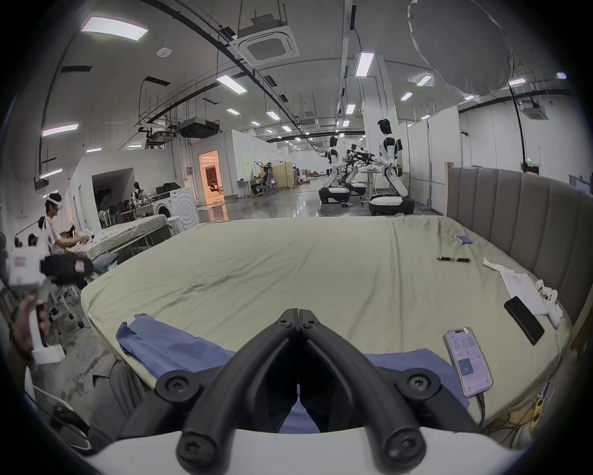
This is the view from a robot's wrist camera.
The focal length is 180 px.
### Find the real distance, not the image one, between the spot at pixel (248,265) and the spot at pixel (161,204). Measure in m. Leave out the unit.
2.7

### I want to know how far the spot at pixel (390,134) is from the camera. Measure in m. Leave out the unit.
2.1

### Nearer to camera: the spot at pixel (161,204), or the spot at pixel (249,262)?
spot at pixel (249,262)

### Is the spot at pixel (303,100) out past 3 meters from the camera? Yes or no?
yes

### Is the spot at pixel (422,228) located more distant from the camera compared to the spot at pixel (248,265)? Yes or no?
yes

### How far are the spot at pixel (249,262) and the spot at pixel (422,228) from each other? Measure in m. Leave out the unit.
0.9

